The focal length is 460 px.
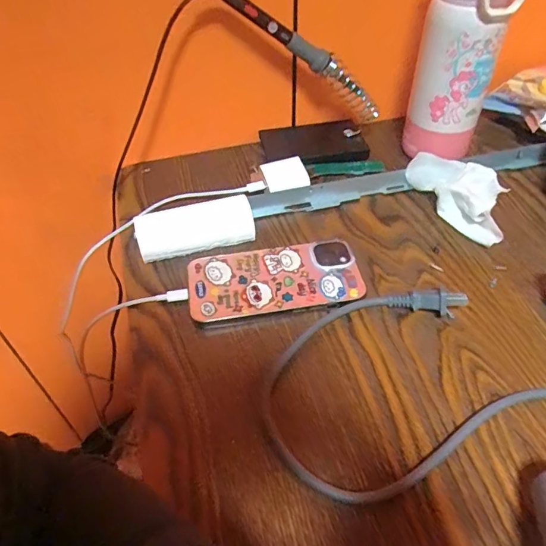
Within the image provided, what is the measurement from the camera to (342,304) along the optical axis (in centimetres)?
37.0

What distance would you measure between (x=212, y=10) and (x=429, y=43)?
0.207m

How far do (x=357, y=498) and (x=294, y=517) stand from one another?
0.040 meters

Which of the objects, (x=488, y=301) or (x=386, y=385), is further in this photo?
(x=488, y=301)

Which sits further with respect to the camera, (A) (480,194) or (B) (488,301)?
(A) (480,194)

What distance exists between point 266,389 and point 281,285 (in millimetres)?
90

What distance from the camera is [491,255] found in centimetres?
40.6

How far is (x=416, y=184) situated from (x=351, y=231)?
0.095 metres

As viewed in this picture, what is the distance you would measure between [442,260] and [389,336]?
0.096 m

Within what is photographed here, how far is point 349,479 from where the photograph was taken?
0.935 feet

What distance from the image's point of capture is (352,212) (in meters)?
0.449

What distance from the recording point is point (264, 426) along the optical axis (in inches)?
12.17

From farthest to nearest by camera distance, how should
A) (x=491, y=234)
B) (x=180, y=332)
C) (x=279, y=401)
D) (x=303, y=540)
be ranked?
(x=491, y=234), (x=180, y=332), (x=279, y=401), (x=303, y=540)

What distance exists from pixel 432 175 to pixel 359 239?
11.2cm

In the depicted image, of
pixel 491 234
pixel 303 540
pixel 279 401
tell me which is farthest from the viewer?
pixel 491 234

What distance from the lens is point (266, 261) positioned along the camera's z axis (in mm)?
394

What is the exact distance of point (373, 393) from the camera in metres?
0.326

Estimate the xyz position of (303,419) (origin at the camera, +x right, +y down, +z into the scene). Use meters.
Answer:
(0.020, 0.099, 0.311)

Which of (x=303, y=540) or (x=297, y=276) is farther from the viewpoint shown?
(x=297, y=276)

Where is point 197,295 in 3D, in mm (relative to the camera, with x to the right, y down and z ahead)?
(-62, 18, 375)

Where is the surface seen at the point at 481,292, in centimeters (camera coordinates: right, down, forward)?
(17.2, 1.6, 38.2)

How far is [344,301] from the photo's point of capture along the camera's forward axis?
371 millimetres

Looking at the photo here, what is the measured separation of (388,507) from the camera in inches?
10.78
